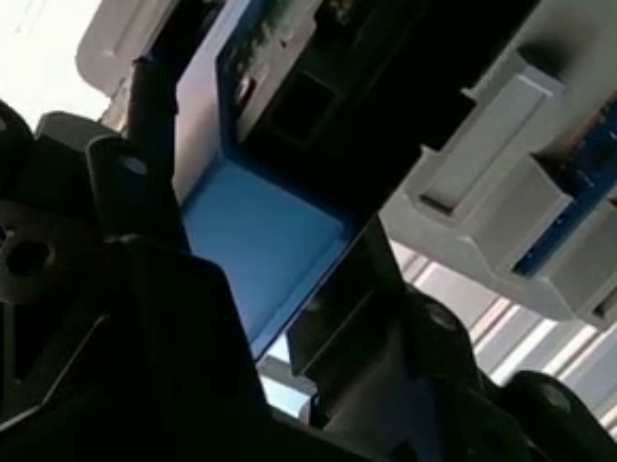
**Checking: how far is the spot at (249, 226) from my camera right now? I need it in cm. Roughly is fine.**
12 centimetres

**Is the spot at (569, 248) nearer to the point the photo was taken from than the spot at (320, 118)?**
no

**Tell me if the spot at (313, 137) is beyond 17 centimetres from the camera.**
no

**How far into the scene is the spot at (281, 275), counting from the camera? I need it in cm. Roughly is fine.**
12 centimetres

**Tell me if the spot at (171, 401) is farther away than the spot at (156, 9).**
no

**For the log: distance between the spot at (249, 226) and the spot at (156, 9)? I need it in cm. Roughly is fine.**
13 centimetres

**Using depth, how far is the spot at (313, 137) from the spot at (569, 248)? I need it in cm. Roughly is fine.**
21 centimetres

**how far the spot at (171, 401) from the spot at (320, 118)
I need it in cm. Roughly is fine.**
5 centimetres

